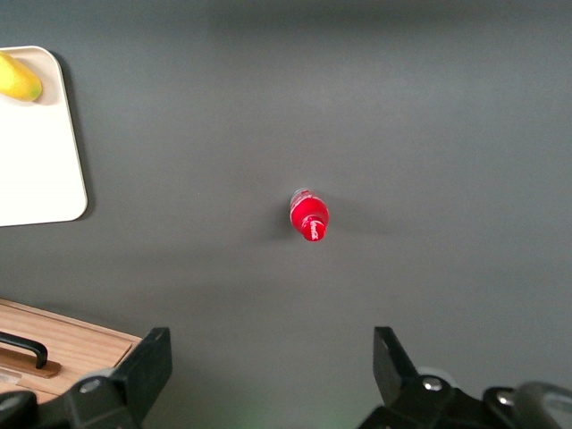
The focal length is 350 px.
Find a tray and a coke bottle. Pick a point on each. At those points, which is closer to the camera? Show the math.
Tray: pixel (36, 152), depth ~ 54.6 cm
Coke bottle: pixel (310, 218), depth ~ 39.9 cm
Depths: 39.9 < 54.6
Closer: coke bottle
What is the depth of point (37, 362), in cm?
48.4
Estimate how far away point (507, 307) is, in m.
0.621
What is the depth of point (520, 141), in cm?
56.3
